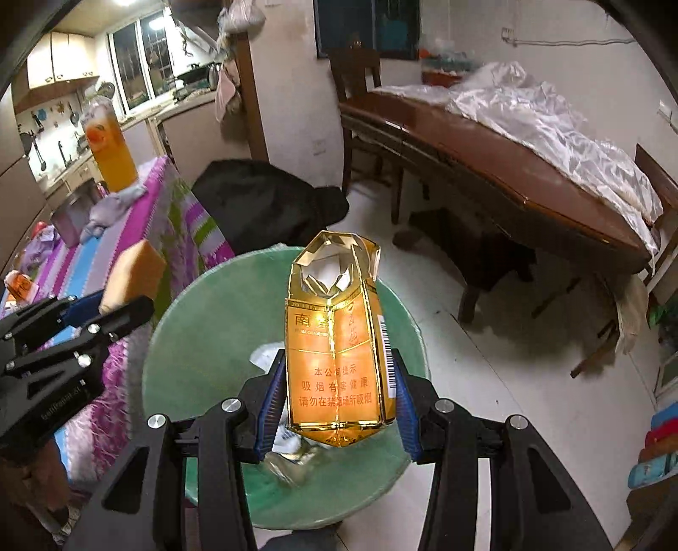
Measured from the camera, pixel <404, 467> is 132 mm away.
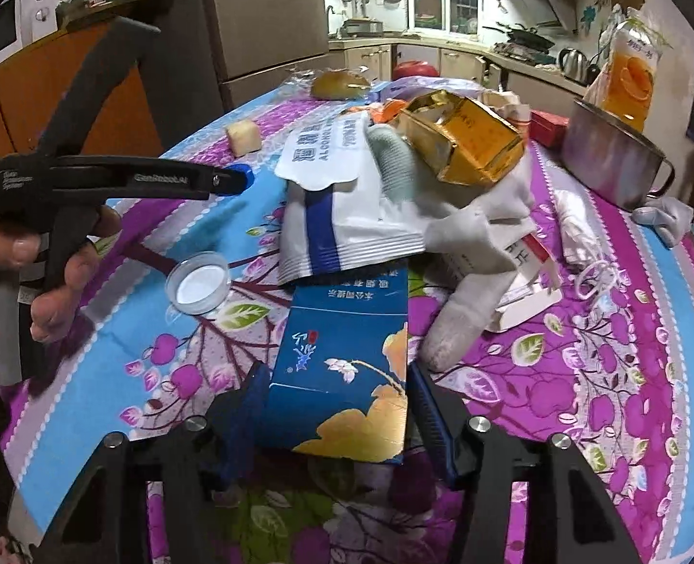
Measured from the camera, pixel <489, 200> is 141 mm away.
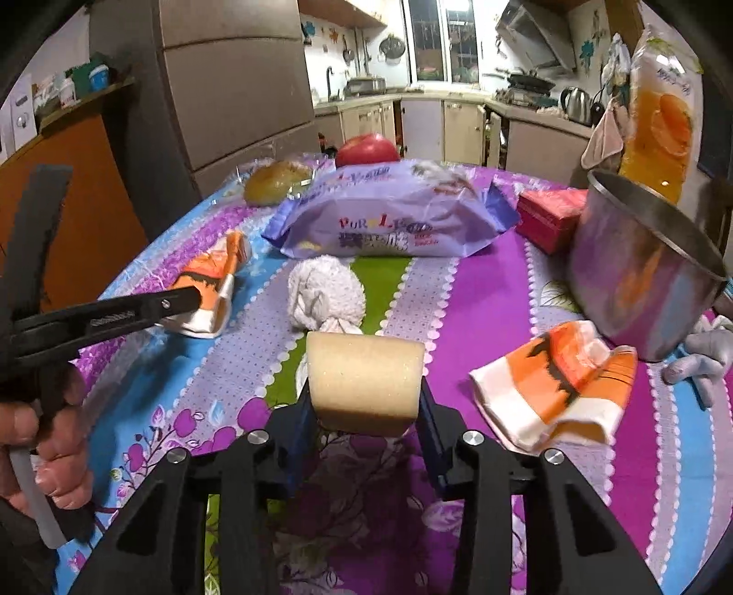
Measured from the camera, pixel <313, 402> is 100 mm away.
